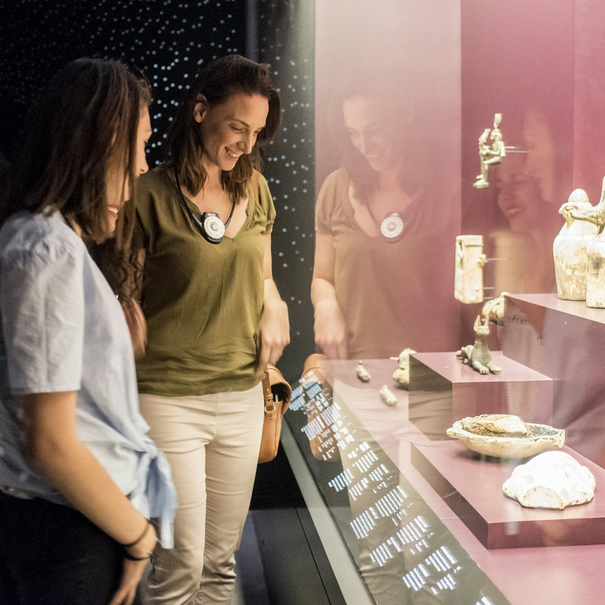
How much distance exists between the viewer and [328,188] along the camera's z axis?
223 centimetres

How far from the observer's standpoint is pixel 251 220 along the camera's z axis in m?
1.52

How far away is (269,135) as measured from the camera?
60.5 inches

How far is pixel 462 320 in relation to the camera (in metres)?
1.96

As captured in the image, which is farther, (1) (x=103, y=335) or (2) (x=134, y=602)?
(2) (x=134, y=602)

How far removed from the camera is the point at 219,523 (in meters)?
1.64

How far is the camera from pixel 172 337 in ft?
4.78

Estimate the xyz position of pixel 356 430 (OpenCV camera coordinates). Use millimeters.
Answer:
(186, 437, 2355)

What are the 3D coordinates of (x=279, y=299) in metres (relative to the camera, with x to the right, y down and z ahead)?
(-0.06, -0.01, 1.74)

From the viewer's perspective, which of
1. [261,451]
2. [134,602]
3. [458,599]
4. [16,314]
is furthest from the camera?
[261,451]

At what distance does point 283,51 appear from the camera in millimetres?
2160

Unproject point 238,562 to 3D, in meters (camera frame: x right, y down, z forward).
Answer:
(-0.22, 0.88, 2.33)

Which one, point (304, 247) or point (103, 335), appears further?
point (304, 247)

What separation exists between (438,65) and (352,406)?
117 centimetres

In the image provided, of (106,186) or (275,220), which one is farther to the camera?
(275,220)

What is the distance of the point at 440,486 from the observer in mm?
1592

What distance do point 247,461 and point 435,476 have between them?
1.47ft

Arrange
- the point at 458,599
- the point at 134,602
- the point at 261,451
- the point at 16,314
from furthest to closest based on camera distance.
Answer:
1. the point at 261,451
2. the point at 458,599
3. the point at 134,602
4. the point at 16,314

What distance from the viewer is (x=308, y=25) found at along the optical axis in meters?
2.18

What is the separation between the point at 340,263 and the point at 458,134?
0.56m

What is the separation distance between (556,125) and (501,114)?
0.19 meters

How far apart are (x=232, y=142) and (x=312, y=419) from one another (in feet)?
5.11

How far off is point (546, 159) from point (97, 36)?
164cm
